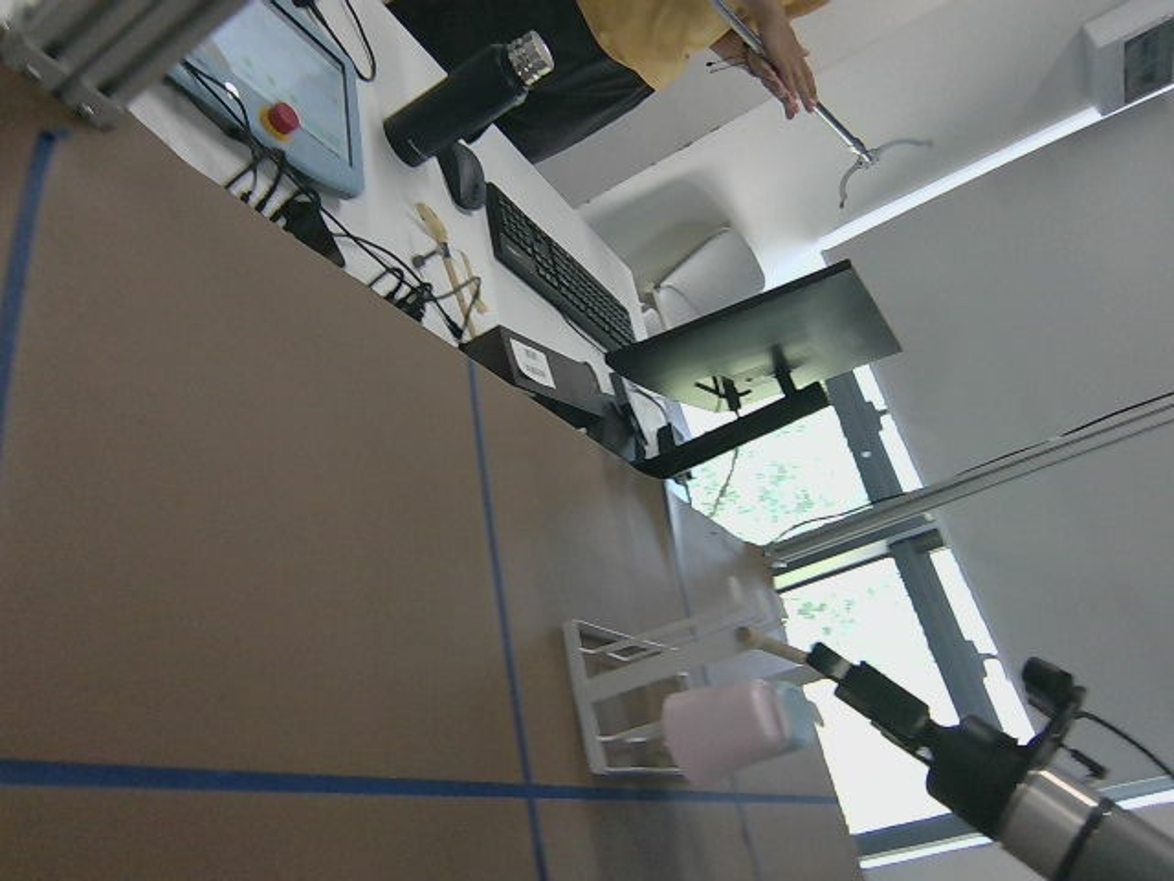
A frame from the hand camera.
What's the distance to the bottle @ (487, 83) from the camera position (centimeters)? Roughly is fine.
103 centimeters

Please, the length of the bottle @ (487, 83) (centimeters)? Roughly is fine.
23 centimeters

